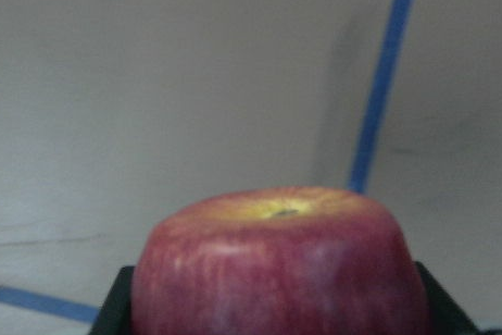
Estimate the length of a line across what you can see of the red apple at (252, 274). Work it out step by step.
True size ≈ 7.6 cm
Edge pixels: (134, 274), (417, 274)
Size in the image = 417 − 134 = 283 px
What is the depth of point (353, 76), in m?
0.265
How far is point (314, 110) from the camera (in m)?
0.266
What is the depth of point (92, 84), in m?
0.269
